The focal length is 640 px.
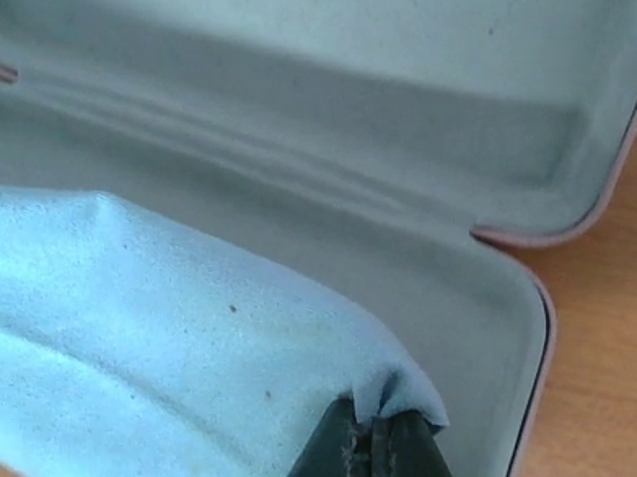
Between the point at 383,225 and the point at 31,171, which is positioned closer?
the point at 383,225

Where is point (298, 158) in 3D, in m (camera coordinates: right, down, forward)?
(-0.004, -0.018, 0.143)

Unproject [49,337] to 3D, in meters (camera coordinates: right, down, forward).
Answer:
(-0.048, 0.018, 0.118)

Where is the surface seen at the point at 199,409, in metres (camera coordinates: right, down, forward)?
(-0.019, 0.028, 0.107)

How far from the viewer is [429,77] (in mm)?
129

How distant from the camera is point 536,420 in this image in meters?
0.137

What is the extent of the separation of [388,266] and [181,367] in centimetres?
5.2

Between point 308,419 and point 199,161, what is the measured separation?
0.244 ft

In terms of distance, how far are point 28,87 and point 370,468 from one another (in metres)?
0.132

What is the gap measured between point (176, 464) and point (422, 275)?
0.061m

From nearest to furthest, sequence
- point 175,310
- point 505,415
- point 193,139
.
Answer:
point 175,310
point 505,415
point 193,139

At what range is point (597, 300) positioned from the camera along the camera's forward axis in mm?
132

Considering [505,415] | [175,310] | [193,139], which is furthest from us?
[193,139]

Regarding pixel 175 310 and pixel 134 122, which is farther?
pixel 134 122

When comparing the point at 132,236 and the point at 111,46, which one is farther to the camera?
the point at 111,46

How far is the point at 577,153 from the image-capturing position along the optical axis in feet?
0.394

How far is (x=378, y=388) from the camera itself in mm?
88

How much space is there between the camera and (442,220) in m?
0.132

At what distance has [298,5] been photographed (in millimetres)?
133

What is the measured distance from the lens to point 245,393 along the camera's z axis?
0.332 feet

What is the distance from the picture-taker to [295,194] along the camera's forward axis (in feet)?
0.466

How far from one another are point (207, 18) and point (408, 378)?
0.097 meters
